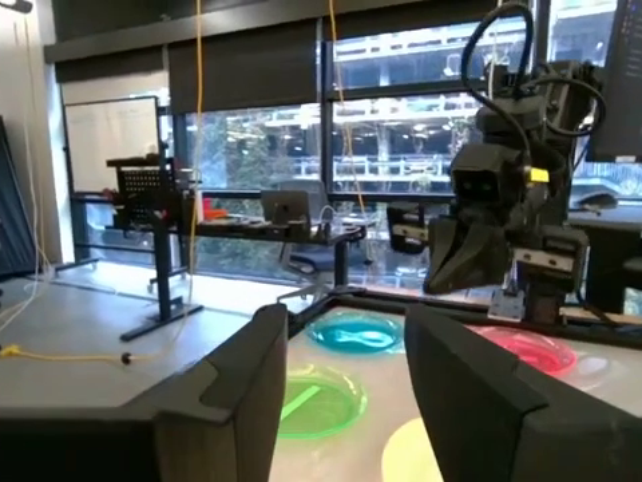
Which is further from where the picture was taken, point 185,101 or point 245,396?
point 185,101

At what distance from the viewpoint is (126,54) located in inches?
148.97

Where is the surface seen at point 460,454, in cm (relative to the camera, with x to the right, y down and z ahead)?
(2.5, 3.8, 7.7)

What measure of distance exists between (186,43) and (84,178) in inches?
62.67

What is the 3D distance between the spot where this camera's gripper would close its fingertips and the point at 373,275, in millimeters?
3143

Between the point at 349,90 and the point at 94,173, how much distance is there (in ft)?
8.162

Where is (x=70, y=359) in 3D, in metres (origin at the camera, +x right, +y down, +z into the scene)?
(-1.447, 0.683, 2.418)

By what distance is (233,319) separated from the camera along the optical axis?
3086 millimetres

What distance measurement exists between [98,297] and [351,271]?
2166 mm

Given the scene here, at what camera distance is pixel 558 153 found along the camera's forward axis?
451mm

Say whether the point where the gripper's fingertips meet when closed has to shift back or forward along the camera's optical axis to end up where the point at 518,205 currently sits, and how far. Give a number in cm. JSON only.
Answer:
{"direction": "forward", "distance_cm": 28.1}

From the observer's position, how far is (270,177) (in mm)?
3665

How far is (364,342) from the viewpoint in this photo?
64.9 centimetres

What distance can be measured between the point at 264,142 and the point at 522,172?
134.29 inches

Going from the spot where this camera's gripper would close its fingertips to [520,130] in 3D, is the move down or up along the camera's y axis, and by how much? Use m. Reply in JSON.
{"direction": "up", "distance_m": 0.121}

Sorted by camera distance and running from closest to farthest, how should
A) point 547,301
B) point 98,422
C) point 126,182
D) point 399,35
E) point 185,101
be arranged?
point 98,422, point 547,301, point 126,182, point 399,35, point 185,101

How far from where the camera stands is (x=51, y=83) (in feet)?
13.084

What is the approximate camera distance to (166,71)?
12.144ft

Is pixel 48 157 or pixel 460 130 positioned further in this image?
pixel 48 157

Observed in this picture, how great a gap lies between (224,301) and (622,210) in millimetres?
2816

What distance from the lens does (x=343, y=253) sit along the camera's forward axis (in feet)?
8.252

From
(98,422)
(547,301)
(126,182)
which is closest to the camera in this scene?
(98,422)

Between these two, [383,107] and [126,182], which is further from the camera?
[383,107]

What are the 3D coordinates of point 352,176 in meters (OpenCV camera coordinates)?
(0.247, -0.518, 3.485)

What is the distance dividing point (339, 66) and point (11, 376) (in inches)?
116.33

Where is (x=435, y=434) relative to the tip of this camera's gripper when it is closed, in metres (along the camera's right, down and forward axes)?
(0.017, 0.019, -0.023)

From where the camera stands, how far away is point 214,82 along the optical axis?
11.884 ft
